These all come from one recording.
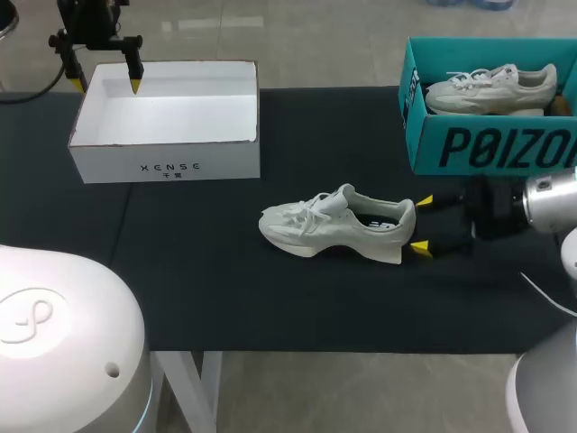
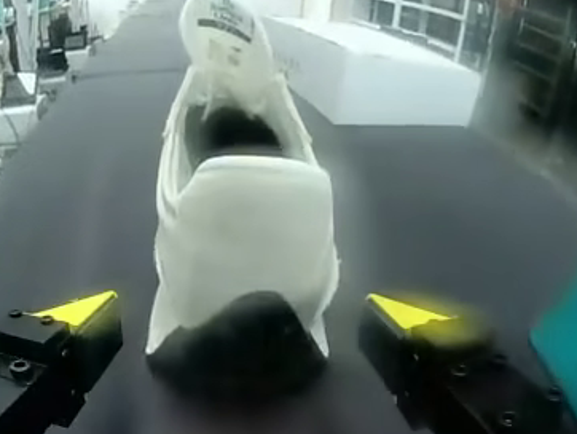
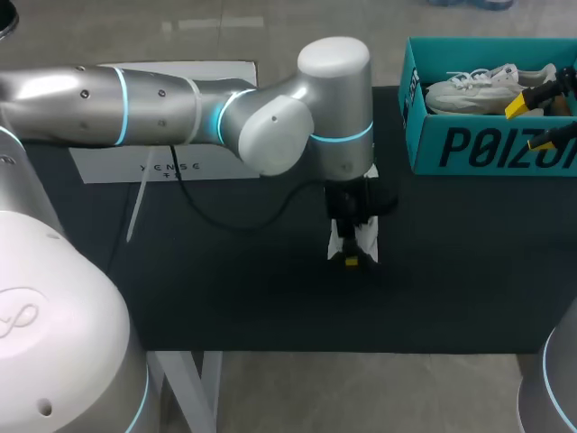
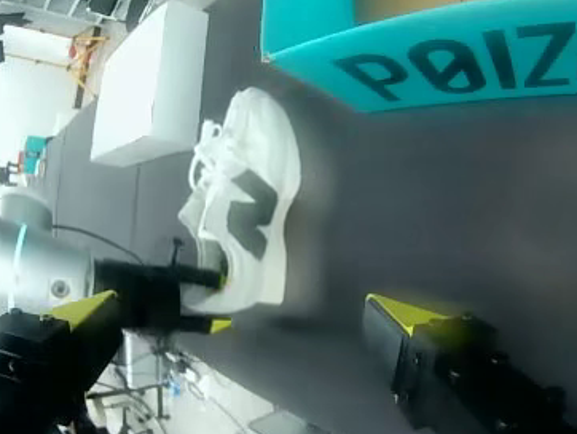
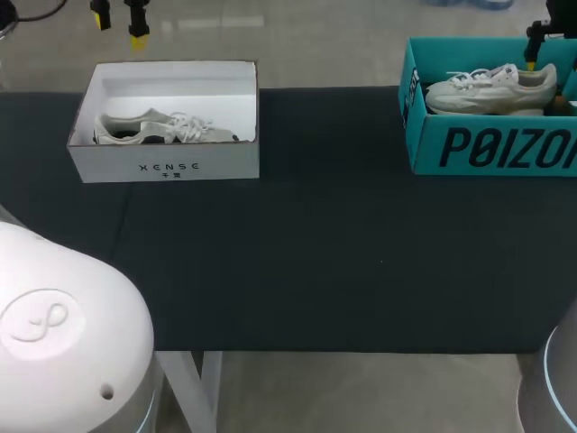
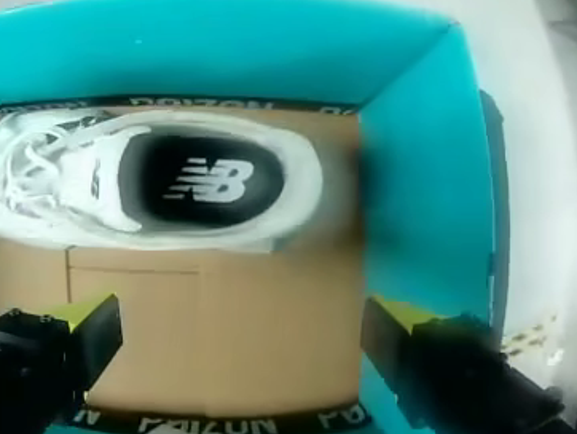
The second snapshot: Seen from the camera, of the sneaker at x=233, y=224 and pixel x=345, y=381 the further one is pixel x=345, y=381.
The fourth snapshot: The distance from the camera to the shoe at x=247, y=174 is 39.4 centimeters.
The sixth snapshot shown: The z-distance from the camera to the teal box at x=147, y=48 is 15.6 centimeters.
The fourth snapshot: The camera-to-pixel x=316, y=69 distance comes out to 25.5 centimeters.
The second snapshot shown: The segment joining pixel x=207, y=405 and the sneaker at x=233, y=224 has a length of 10.1 centimeters.
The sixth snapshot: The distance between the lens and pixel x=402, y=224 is 22.2 centimeters.
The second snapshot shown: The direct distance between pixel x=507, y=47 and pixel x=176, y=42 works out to 371.6 centimeters.
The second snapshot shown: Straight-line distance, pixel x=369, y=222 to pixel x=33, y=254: 25.8 centimeters.
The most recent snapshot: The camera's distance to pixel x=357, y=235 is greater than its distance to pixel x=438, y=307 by 10.0 centimeters.
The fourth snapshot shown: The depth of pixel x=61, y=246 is 27.3 centimeters.
